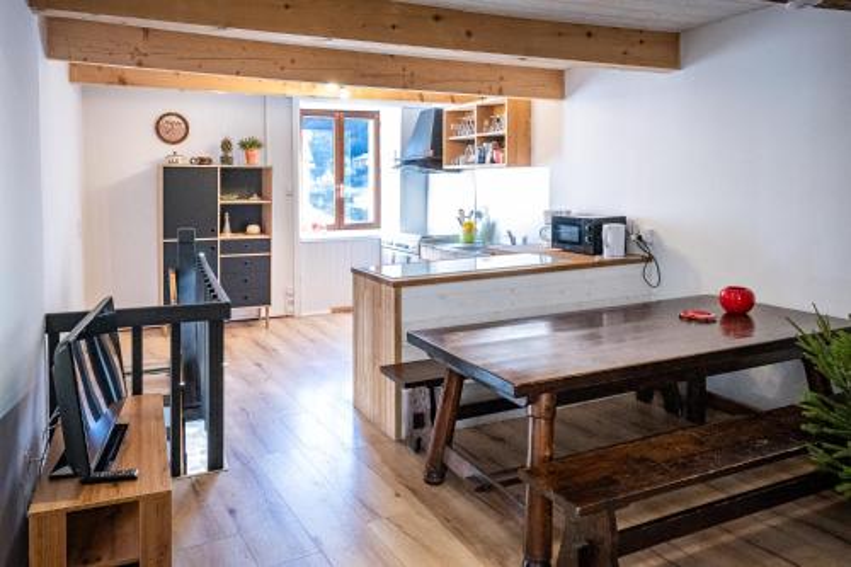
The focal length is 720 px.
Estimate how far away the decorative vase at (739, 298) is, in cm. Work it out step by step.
Edge pixels: (718, 300), (756, 300)
Physical span: about 19.2 cm
Span in the image = 756 - 718 = 38 px
Distance from the camera = focal length * physical span / span in the image = 720 * 19.2 / 38 = 363.8 cm
